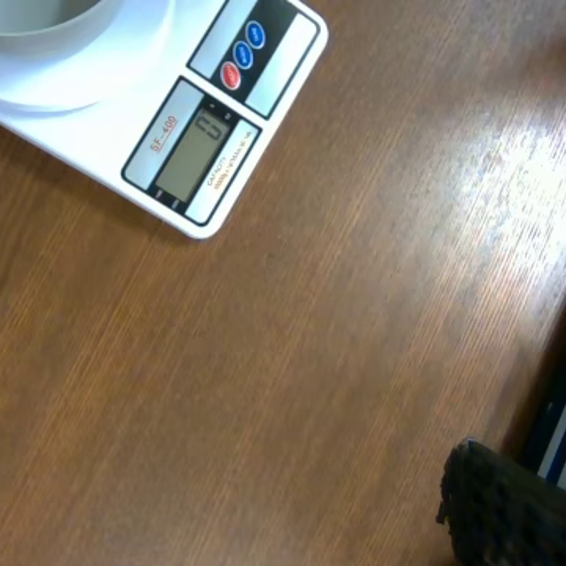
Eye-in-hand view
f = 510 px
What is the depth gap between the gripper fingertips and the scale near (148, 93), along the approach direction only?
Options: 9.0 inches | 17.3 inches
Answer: 9.0 inches
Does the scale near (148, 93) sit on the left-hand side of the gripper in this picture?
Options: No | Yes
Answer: Yes
